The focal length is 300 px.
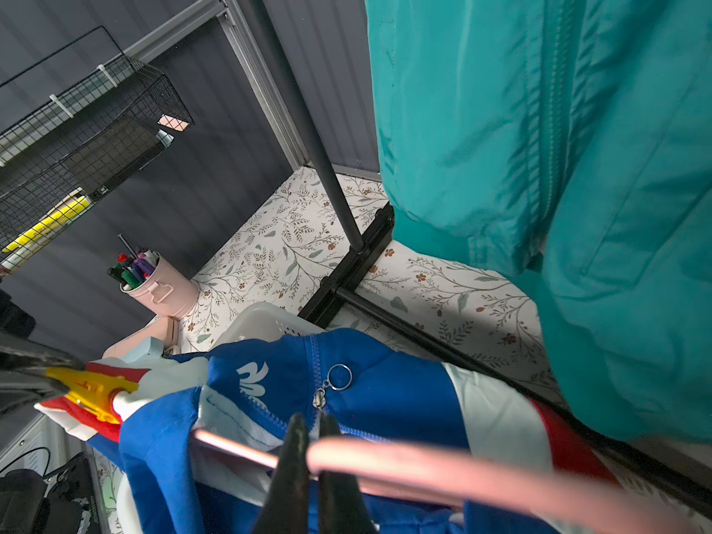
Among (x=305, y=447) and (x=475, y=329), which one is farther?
(x=475, y=329)

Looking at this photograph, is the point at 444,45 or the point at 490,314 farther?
the point at 490,314

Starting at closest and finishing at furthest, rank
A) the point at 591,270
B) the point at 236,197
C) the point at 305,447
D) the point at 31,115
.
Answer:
1. the point at 305,447
2. the point at 591,270
3. the point at 31,115
4. the point at 236,197

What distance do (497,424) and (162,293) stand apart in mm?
576

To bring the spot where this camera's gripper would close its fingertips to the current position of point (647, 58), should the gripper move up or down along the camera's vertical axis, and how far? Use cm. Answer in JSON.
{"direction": "up", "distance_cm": 12.0}

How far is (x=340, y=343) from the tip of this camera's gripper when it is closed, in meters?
0.17

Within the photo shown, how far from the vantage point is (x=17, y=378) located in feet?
0.41

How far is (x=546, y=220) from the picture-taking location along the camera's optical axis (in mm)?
241

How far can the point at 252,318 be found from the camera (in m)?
0.40

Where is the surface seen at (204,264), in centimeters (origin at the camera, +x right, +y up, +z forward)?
(-39.3, 0.7, 72.5)

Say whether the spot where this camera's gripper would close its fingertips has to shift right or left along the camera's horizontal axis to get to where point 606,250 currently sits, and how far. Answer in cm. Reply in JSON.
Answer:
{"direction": "right", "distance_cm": 13.8}

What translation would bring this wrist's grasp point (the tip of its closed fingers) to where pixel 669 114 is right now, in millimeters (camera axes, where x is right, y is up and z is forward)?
(122, 100, 27)

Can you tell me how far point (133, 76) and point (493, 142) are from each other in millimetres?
623

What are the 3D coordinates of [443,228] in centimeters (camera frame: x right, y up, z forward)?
(7.3, 3.1, 27.1)

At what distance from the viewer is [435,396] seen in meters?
0.23

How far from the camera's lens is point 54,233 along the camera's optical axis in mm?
386

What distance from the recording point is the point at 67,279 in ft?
1.71

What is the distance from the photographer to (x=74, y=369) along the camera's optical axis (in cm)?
14.9

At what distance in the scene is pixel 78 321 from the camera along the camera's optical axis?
55.8 cm

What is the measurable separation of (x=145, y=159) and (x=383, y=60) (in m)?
0.41

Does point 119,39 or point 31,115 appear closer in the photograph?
point 31,115

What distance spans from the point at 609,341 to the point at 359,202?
1.613 feet

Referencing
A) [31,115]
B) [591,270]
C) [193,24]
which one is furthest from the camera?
[193,24]

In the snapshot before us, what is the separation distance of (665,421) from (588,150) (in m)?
0.14

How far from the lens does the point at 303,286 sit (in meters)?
0.54

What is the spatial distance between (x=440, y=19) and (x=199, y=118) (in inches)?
24.14

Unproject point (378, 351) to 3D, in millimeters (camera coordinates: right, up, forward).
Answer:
(16, -66, 256)
